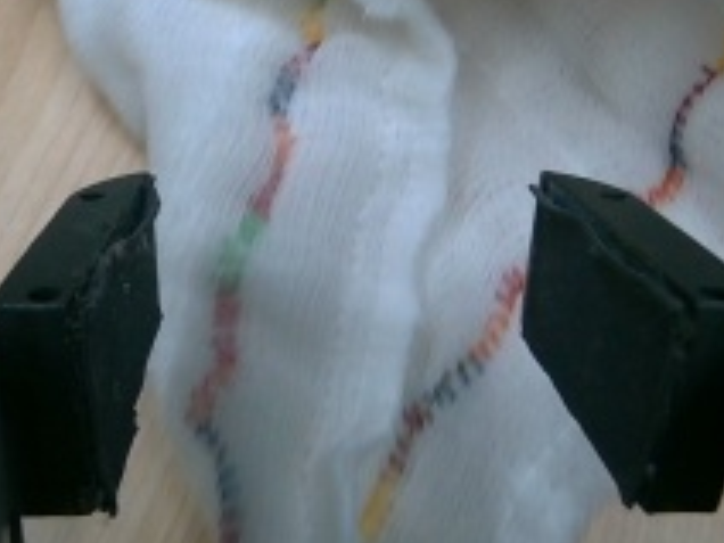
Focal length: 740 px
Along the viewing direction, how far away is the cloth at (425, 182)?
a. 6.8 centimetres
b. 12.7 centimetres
b.
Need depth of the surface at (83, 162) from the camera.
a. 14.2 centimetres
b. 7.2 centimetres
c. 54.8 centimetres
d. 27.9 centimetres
a.
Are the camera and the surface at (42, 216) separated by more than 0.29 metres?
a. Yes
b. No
b.
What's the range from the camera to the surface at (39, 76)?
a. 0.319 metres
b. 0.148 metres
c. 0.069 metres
b.
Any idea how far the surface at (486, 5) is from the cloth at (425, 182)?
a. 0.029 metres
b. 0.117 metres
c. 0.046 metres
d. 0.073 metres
c.
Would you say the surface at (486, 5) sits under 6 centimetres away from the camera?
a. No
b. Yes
a.
